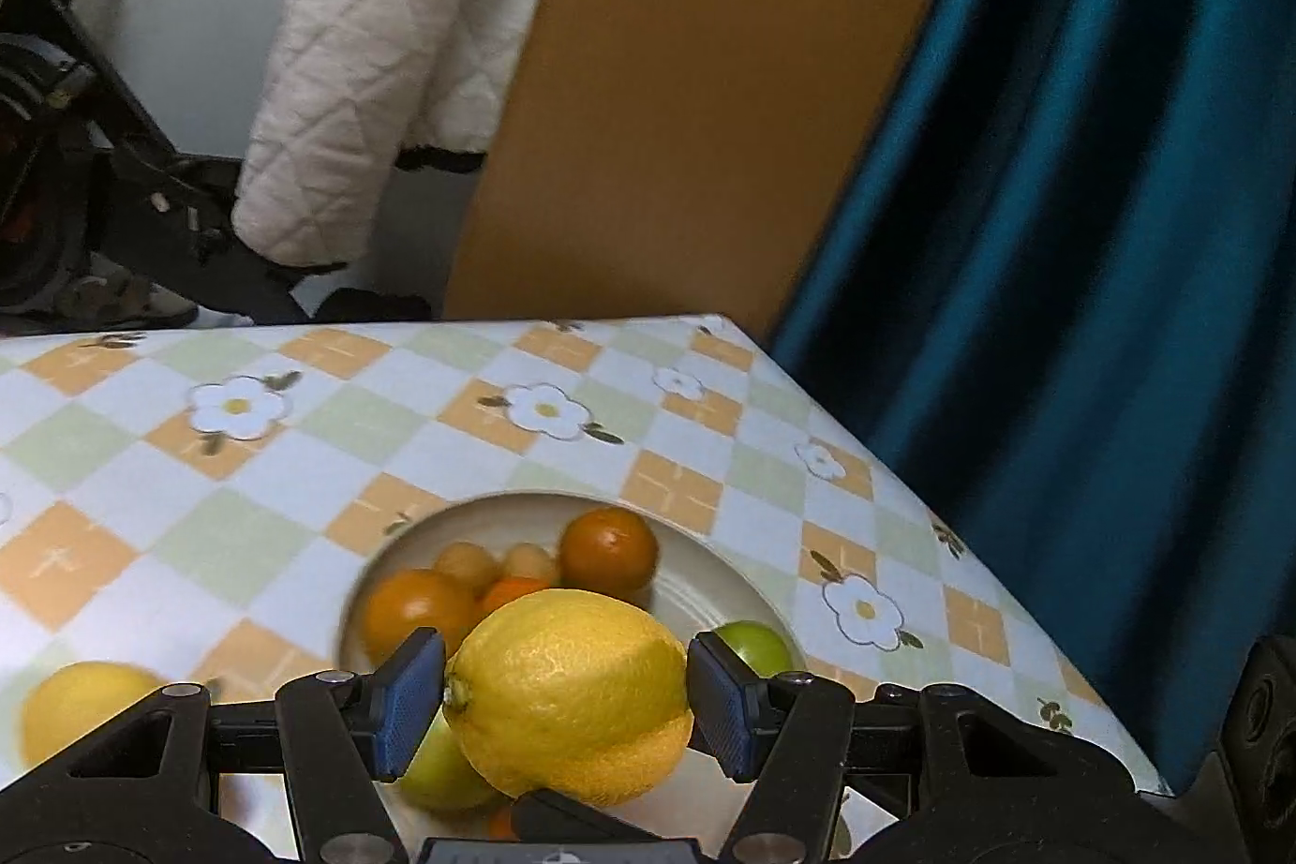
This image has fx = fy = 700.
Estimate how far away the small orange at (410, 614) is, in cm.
24.7
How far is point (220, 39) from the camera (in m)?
0.952
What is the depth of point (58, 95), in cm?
70.7
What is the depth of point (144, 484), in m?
0.285
